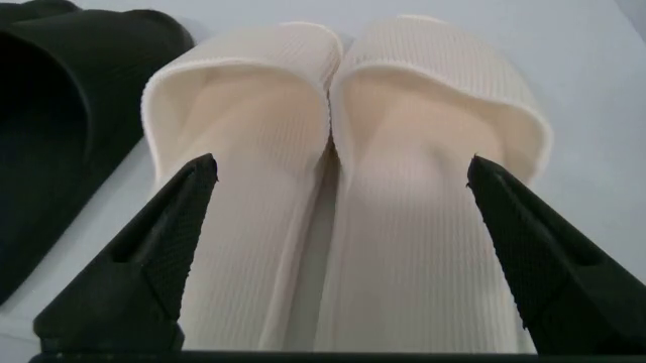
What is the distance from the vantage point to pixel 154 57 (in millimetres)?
222

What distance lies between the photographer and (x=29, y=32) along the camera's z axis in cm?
17.1

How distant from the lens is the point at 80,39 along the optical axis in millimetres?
185
